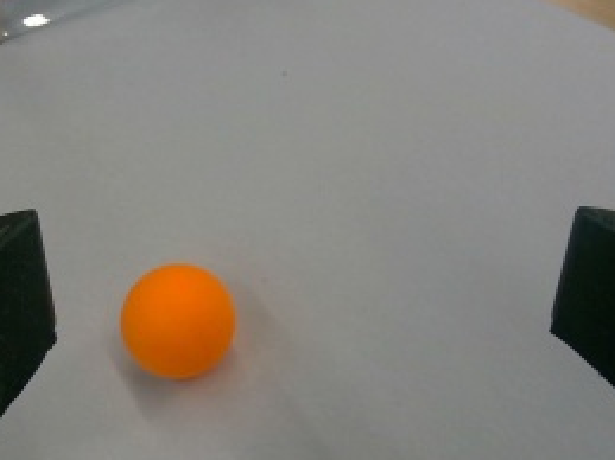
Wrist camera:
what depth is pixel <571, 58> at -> 339 millimeters
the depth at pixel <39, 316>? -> 80 millimeters
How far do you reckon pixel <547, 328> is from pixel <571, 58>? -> 209 millimeters
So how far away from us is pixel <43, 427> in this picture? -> 170 millimeters
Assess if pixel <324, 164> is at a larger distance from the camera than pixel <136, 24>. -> no
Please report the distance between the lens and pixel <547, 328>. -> 209 millimeters
